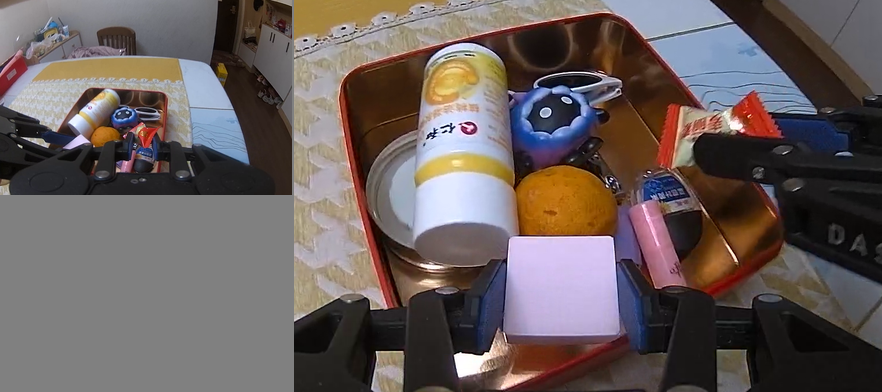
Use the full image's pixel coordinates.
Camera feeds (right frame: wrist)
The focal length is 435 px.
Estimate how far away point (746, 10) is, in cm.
181.5
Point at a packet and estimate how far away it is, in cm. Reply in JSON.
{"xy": [716, 125], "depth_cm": 17.5}
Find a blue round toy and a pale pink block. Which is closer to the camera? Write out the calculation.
Blue round toy: pixel (551, 125), depth ≈ 22.2 cm
Pale pink block: pixel (563, 290), depth ≈ 14.1 cm
Depths: 14.1 < 22.2
Closer to the camera: pale pink block
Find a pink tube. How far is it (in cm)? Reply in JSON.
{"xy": [659, 247], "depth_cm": 21.6}
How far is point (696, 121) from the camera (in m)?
0.184
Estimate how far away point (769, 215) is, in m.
0.204
